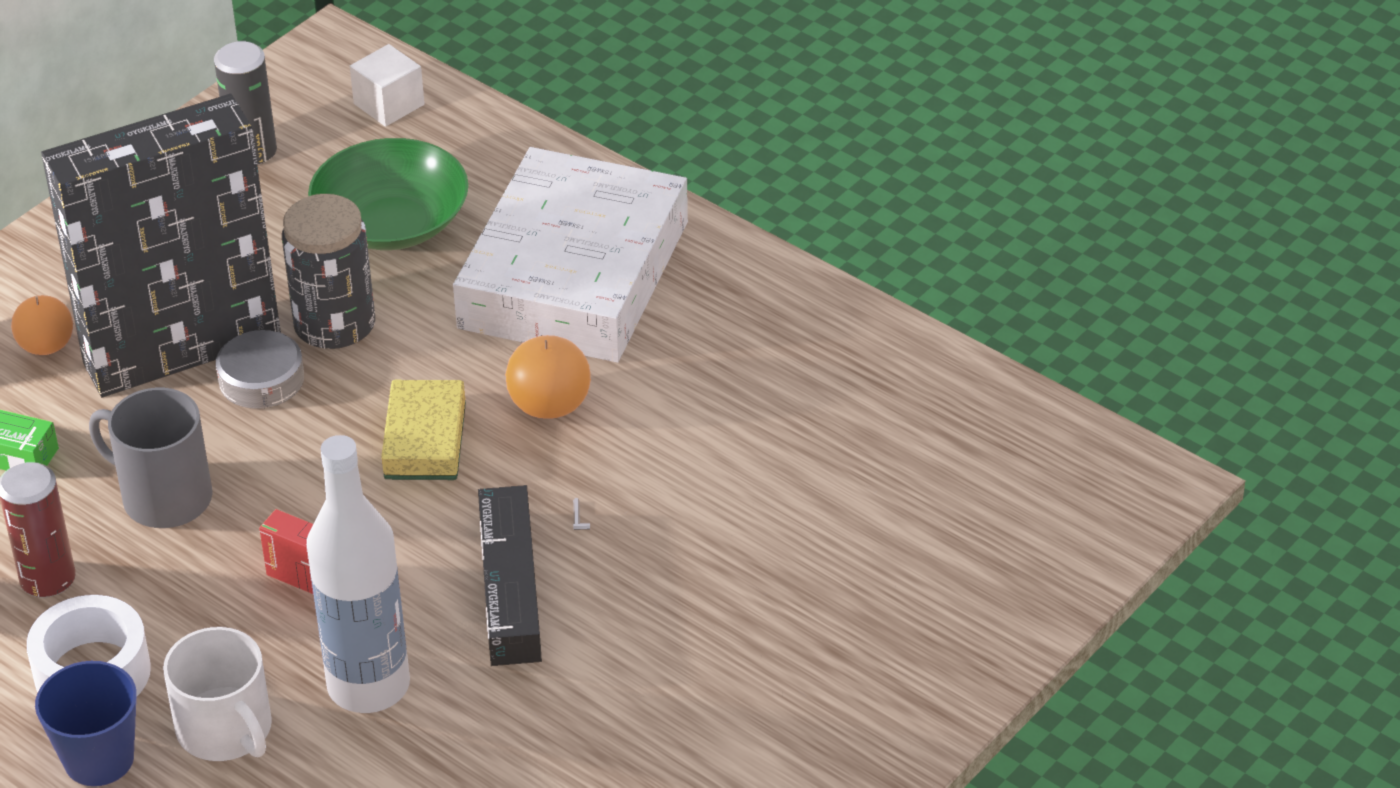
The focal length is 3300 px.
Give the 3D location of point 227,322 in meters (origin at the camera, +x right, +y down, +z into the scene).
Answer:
(-0.472, -0.072, 3.296)

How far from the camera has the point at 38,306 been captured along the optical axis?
3300 mm

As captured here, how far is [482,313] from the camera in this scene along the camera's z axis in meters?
3.32

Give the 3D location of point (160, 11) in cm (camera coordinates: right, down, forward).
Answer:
(-62.3, -44.2, 380.6)

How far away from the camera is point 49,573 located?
120.68 inches

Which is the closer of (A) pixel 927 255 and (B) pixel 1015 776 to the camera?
(B) pixel 1015 776

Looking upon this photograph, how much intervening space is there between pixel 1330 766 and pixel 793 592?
1170 millimetres

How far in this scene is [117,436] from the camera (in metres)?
3.14

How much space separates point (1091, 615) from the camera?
3055 mm

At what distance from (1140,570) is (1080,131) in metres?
1.87

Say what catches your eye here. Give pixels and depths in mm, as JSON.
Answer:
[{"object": "hex key", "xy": [577, 516], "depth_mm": 3149}, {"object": "mug", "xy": [157, 456], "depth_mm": 3087}]

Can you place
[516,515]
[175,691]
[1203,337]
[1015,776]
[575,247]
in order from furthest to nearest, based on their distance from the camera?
[1203,337], [1015,776], [575,247], [516,515], [175,691]

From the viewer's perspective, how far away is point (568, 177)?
3.42 meters

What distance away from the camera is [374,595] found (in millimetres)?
2883

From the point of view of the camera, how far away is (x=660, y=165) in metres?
4.83

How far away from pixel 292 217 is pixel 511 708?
583 mm

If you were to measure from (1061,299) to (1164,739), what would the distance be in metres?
0.80

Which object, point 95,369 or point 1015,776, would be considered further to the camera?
point 1015,776
